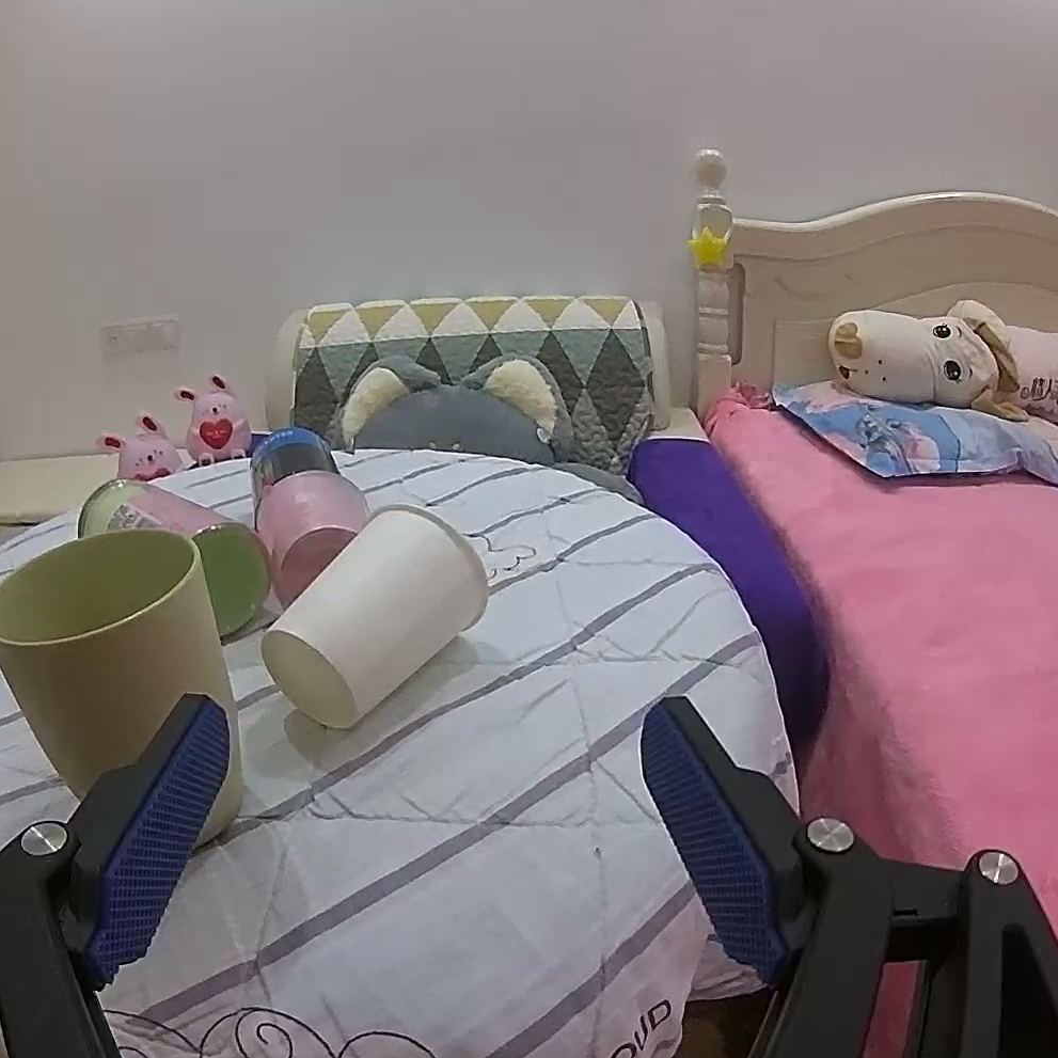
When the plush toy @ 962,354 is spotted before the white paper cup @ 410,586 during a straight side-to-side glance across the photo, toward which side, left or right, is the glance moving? Left.
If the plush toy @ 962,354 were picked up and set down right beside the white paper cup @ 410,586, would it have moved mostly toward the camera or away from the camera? Toward the camera.
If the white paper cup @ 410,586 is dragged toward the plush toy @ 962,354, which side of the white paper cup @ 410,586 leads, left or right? Right.
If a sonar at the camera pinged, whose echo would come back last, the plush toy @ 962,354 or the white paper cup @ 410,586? The plush toy.
